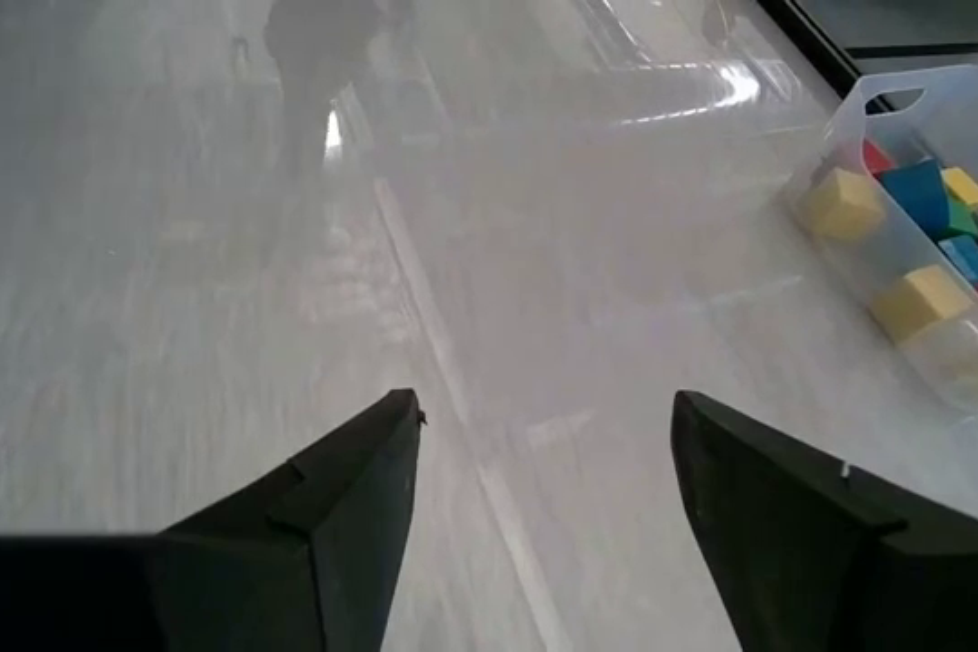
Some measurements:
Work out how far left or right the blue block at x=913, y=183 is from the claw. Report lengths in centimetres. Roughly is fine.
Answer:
From here, 25 centimetres right.
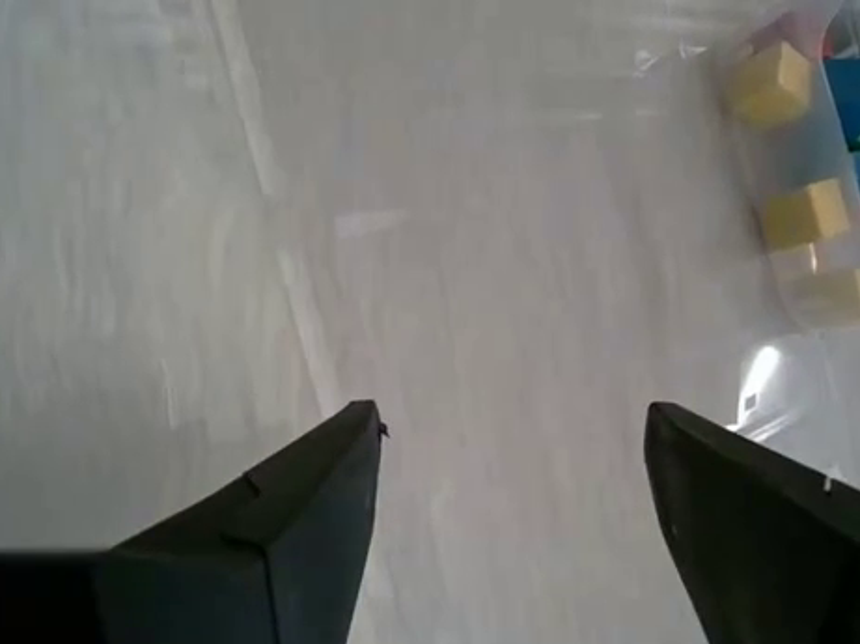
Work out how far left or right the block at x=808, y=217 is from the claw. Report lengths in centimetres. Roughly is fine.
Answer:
From here, 18 centimetres right.
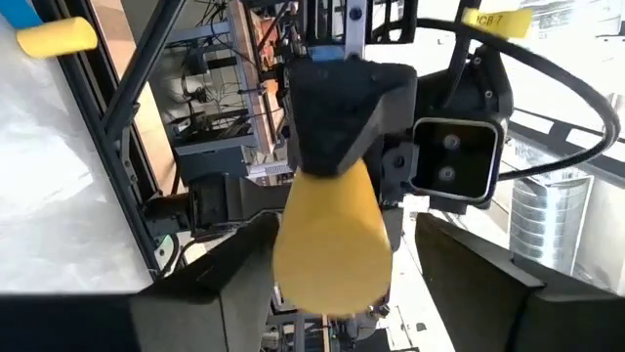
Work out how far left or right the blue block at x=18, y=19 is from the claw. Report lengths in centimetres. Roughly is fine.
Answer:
From here, 30 centimetres left.
